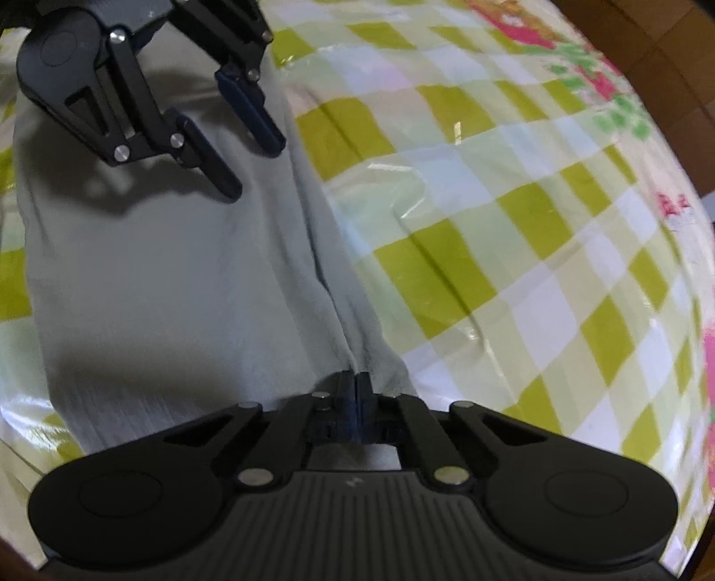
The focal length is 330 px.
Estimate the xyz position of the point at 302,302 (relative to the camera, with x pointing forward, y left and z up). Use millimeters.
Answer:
(166, 24, 0)

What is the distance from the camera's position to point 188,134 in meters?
0.126

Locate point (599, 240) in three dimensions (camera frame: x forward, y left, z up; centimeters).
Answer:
(22.7, -21.8, 5.4)

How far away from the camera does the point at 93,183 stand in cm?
14.4

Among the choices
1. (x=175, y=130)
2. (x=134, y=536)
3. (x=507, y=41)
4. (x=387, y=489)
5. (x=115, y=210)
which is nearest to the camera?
(x=134, y=536)

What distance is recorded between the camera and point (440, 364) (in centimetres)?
16.3

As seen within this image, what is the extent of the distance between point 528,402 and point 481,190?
0.141 meters

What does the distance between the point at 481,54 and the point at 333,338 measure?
35.3cm

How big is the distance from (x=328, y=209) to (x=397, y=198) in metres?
0.041

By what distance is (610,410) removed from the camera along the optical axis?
0.182 m

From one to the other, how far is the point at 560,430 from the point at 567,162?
0.248 metres

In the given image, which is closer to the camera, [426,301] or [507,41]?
[426,301]

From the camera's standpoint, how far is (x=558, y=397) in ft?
0.563

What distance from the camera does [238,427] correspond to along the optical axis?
7.2cm

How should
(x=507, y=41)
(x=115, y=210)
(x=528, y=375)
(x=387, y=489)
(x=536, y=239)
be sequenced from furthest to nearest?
(x=507, y=41)
(x=536, y=239)
(x=528, y=375)
(x=115, y=210)
(x=387, y=489)

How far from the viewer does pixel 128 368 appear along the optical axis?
4.97 inches

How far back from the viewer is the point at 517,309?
18.0 centimetres

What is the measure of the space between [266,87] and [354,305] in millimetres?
157

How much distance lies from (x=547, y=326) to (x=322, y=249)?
0.476ft

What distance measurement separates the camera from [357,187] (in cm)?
18.3

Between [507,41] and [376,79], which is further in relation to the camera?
[507,41]

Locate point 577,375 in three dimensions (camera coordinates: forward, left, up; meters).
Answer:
(0.180, -0.151, -0.049)

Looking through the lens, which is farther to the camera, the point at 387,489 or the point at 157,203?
the point at 157,203
